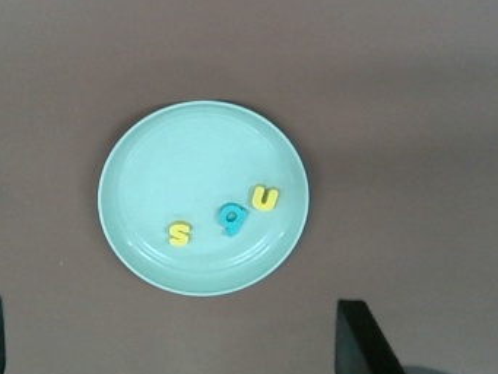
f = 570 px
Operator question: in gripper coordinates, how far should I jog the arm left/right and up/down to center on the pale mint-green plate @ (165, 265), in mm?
32 millimetres left, 143 millimetres down
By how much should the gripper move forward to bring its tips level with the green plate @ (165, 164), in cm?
37.6 centimetres
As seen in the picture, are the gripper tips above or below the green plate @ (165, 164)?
below
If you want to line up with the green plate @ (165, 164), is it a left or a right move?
left
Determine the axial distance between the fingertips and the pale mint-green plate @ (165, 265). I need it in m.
0.383 metres
